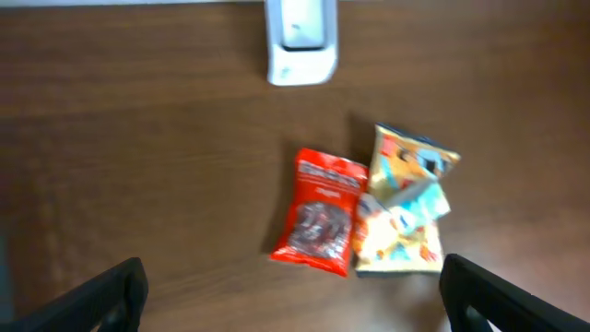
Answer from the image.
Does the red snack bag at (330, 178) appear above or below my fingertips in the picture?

above

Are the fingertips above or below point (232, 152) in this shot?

below

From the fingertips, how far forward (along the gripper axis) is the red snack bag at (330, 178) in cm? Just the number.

29.9

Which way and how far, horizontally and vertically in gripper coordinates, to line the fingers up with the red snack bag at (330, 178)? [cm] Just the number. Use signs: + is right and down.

(4.9, 12.7)

